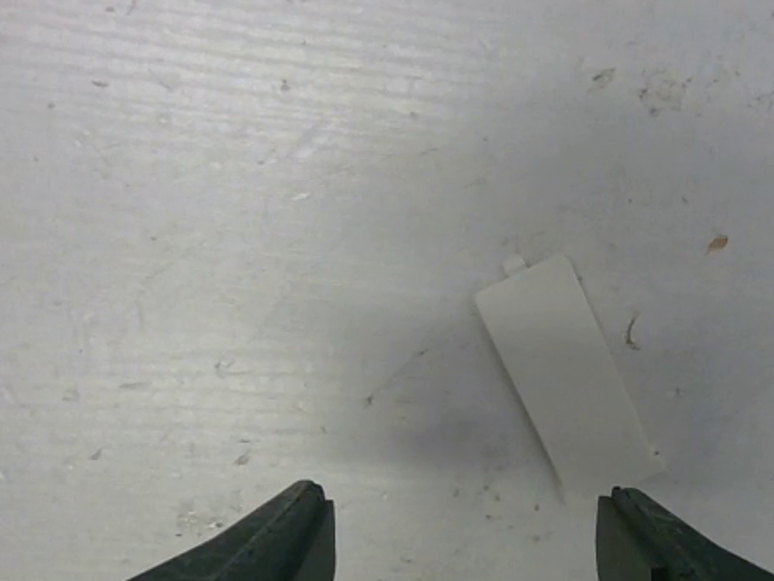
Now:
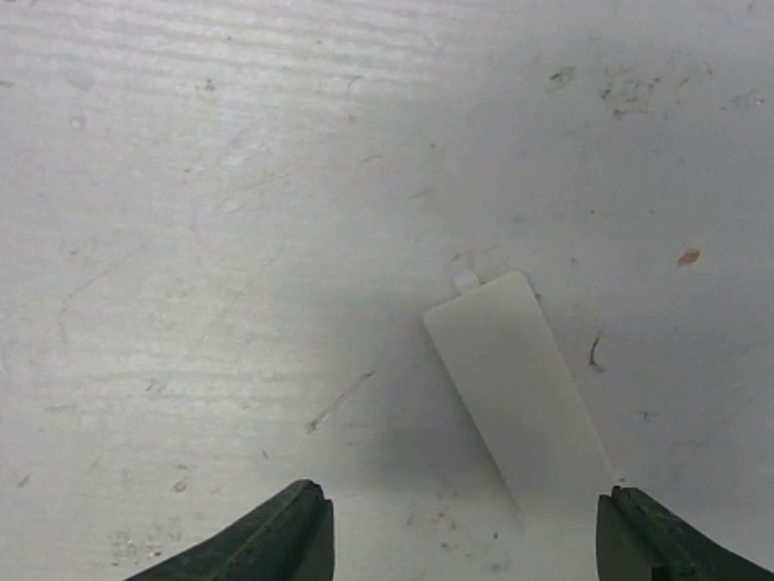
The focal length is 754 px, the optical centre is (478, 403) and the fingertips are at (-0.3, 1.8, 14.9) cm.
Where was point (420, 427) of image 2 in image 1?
[468, 402]
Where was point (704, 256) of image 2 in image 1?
[732, 242]
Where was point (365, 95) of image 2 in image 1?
[425, 94]
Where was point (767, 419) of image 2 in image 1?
out of view
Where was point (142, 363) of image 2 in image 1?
[212, 342]
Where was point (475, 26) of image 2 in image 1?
[525, 32]
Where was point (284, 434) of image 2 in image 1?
[341, 410]
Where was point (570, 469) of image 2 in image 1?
[609, 443]
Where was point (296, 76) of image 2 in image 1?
[363, 77]
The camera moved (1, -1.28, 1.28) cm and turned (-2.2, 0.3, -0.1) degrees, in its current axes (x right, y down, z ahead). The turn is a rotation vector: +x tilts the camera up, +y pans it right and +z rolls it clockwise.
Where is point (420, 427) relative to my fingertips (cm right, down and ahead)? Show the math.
Match in image 1: (468, 402)
Lens distortion: small
With the camera's turn undone = (468, 402) rotated by (2.2, -0.3, 0.1) degrees = (464, 373)
Disparity in y = 373 − 427 = -54 px
Pixels from centre = 373 − 403 = -30 px
Depth = (focal length × move down − pixels from centre × move ahead) ÷ disparity = (754 × (-1.28) − (-30) × 1.28) ÷ (-54) = (-965.12 − (-38.4)) ÷ (-54) = -926.72 ÷ (-54) = 17.2 cm
Right of the camera = (x − centre x) × depth ÷ focal length = (420 − 478) × 17.2 ÷ 754 = -1.3 cm
Down from the camera = (y − centre y) × depth ÷ focal length = (427 − 403) × 17.2 ÷ 754 = 0.5 cm
From the fingertips = (right, down, depth) − fingertips = (-1.3, 0.5, 17.2) − (-0.3, 1.8, 14.9) = (-1.0, -1.3, 2.3) cm
Between the fingers? no
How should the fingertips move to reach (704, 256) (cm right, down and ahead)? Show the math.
Match in image 1: (732, 242)
Lens distortion: small
With the camera's turn undone = (732, 242) rotated by (2.2, -0.3, 0.1) degrees = (730, 212)
Disparity in y = 212 − 256 = -44 px
Pixels from centre = 212 − 403 = -191 px
Depth = (focal length × move down − pixels from centre × move ahead) ÷ disparity = (754 × (-1.28) − (-191) × 1.28) ÷ (-44) = (-965.12 − (-244.48)) ÷ (-44) = -720.64 ÷ (-44) = 16.4 cm
Right of the camera = (x − centre x) × depth ÷ focal length = (704 − 478) × 16.4 ÷ 754 = 4.9 cm
Down from the camera = (y − centre y) × depth ÷ focal length = (256 − 403) × 16.4 ÷ 754 = -3.2 cm
From the fingertips = (right, down, depth) − fingertips = (4.9, -3.2, 16.4) − (-0.3, 1.8, 14.9) = (5.2, -5.0, 1.5) cm
Between the fingers? no
